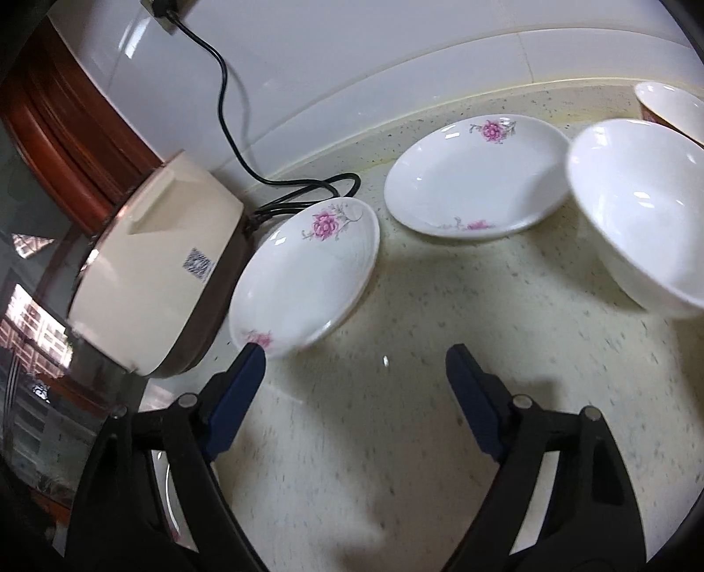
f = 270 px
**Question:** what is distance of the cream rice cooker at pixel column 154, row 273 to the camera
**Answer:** 20.1cm

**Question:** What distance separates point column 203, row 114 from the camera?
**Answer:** 28.6cm

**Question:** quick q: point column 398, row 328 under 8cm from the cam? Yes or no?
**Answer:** no

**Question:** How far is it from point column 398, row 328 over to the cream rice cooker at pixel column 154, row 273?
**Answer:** 21.7cm

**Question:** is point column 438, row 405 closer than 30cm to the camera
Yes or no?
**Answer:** yes

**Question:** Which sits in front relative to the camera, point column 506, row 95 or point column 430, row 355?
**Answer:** point column 430, row 355

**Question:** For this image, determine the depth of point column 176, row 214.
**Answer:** 22.4cm

